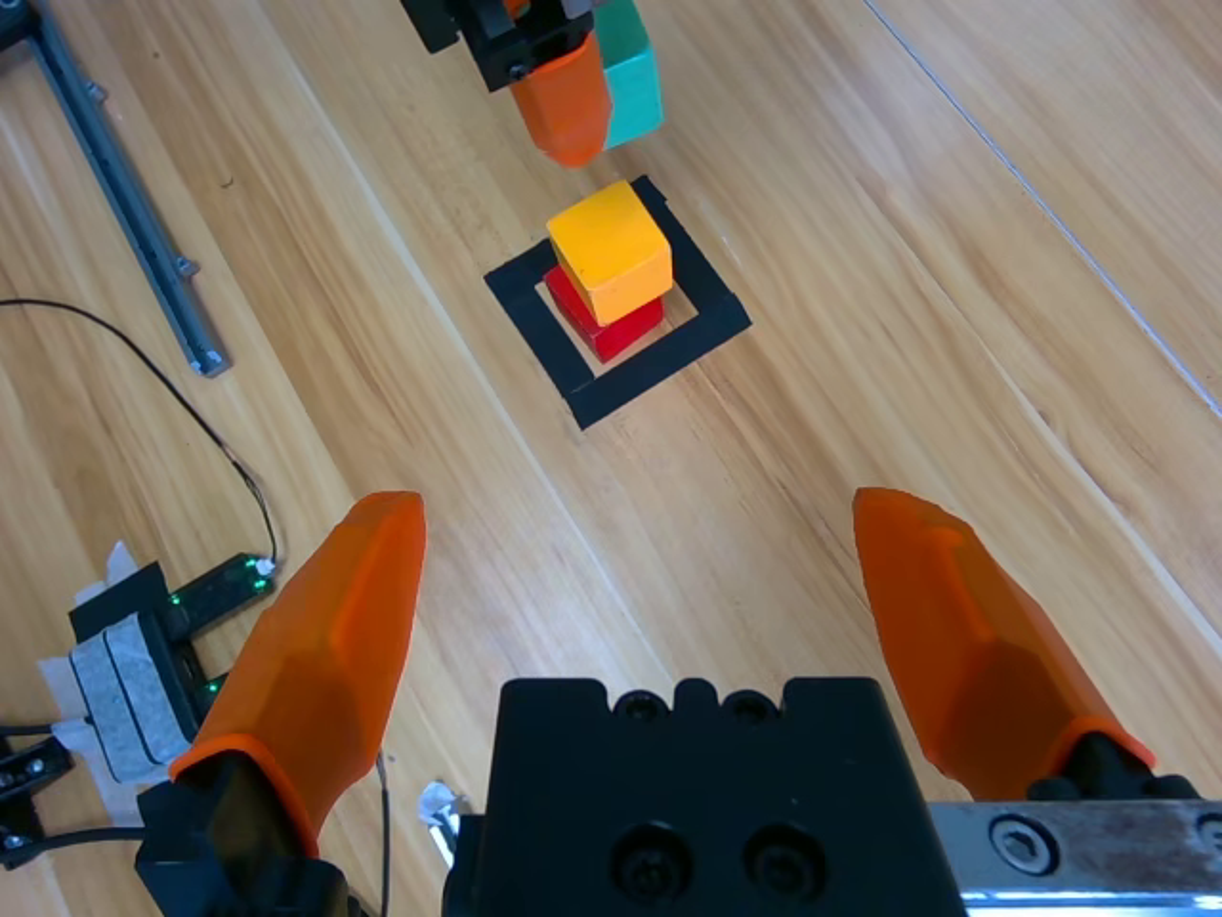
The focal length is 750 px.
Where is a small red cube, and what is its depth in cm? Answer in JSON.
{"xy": [613, 342], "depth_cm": 37.1}
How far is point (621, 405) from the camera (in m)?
0.380
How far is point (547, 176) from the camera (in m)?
0.407
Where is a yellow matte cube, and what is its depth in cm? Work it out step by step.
Location: (613, 249)
Edge pixels: (583, 201), (644, 303)
Span in the image = sqrt((644 - 583)^2 + (303 - 201)^2) = 119 px
True span ≈ 4.9 cm
Distance from the camera = focal length * true span / span in the image = 750 * 4.9 / 119 = 30.9 cm
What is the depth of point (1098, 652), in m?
0.336
